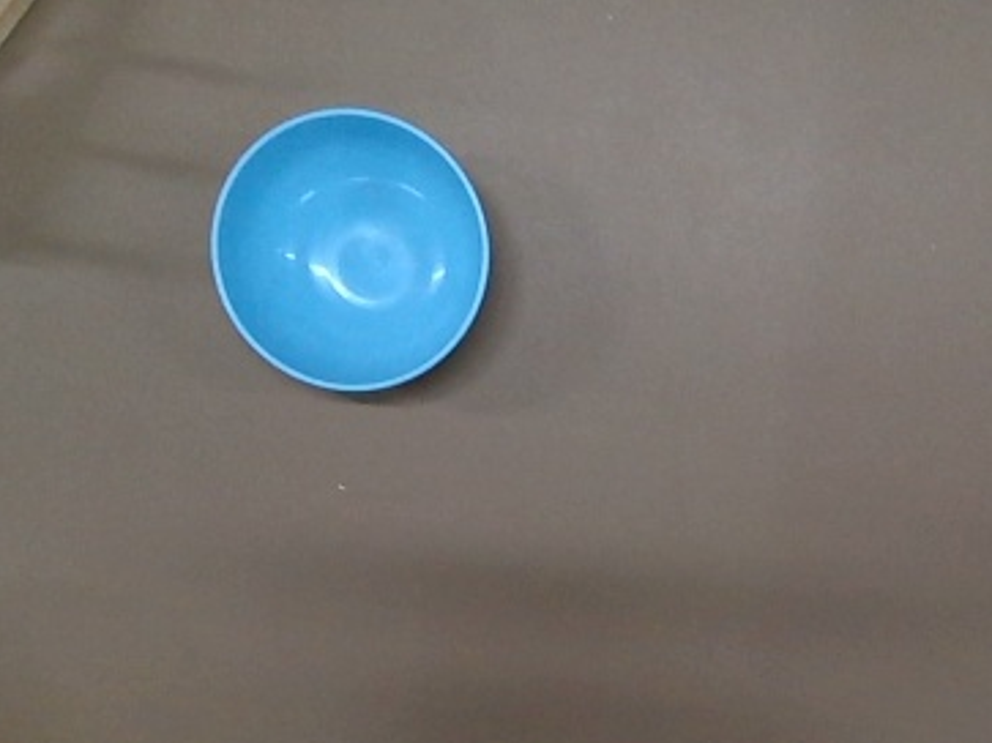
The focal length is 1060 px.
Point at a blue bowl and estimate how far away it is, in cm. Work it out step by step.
Location: (351, 249)
Edges: (351, 110), (351, 391)
Apparent size = 391 - 110 = 281 px
Real size ≈ 13.6 cm
Distance = focal length · real size / apparent size = 1060 · 13.6 / 281 = 51.3 cm
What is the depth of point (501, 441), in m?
0.574
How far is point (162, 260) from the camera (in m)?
0.559
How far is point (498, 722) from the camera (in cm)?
59.6
